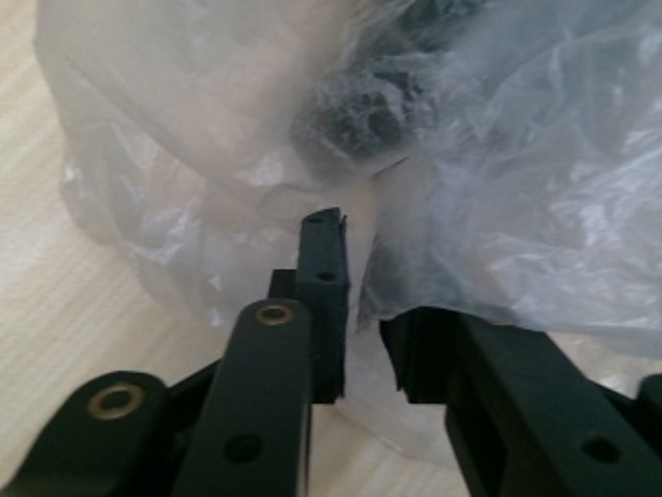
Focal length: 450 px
Input: Is the separation between the point at x=218, y=52 and the camera under 20 cm?
Output: yes
Input: how far away is the point at x=25, y=30 from the camera in this shot
Use a full sentence.
Output: The estimated depth of the point at x=25, y=30 from the camera is 12.5 cm.
Input: Estimate how far the point at x=272, y=363 lies from the point at x=29, y=38 in the physical scene. Use a full sentence.
Output: As the crow flies, the point at x=29, y=38 to the point at x=272, y=363 is 12.3 cm.
Input: I wonder if the point at x=243, y=280 is further away from the camera than the point at x=272, y=363.
Output: yes
Input: Ranking the point at x=261, y=477 and the point at x=214, y=181 by distance from the camera, which comes out farther? Use a full sentence.
Output: Between the point at x=261, y=477 and the point at x=214, y=181, the object deeper in the scene is the point at x=214, y=181.
